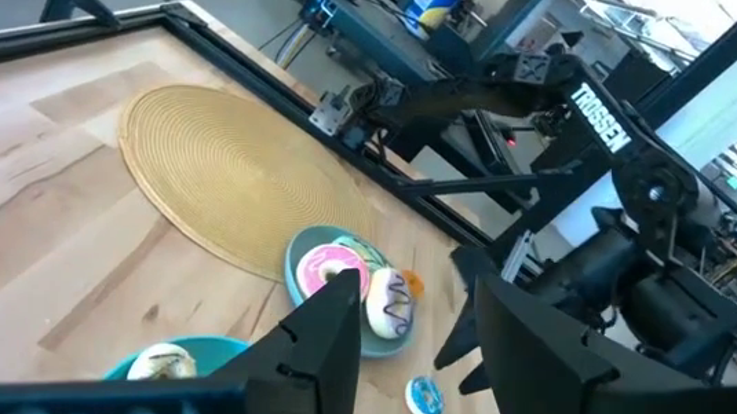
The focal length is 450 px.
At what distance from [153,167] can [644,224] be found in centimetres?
47.8

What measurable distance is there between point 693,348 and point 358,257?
1.045ft

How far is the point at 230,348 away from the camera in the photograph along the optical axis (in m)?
0.375

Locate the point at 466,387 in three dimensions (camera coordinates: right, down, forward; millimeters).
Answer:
(95, 175, 425)

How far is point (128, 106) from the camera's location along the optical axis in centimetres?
53.1

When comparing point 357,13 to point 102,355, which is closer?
point 102,355

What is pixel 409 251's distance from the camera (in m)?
0.704

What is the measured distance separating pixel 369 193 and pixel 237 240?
30.5 cm

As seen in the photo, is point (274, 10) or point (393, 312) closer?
point (393, 312)

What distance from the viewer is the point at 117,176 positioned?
0.454 m

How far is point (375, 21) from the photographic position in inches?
40.52

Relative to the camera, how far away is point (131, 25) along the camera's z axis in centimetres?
63.5

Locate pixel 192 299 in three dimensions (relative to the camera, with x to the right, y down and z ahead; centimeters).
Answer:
(-16.0, 8.4, 41.0)

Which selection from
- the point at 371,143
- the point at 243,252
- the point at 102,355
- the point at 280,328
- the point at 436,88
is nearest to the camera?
the point at 280,328

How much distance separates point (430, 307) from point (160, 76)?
491 mm

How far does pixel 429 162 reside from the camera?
41.28 inches

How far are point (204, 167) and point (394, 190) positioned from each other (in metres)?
0.356

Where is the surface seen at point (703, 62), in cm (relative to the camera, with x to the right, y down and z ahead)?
(49.8, -21.5, 64.1)

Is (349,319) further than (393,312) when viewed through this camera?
No

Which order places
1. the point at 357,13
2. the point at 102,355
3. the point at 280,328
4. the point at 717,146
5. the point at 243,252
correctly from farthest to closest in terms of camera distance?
the point at 717,146 → the point at 357,13 → the point at 243,252 → the point at 102,355 → the point at 280,328

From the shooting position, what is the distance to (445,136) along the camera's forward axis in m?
1.072

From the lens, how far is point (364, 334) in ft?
1.616

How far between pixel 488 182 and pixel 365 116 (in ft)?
0.795
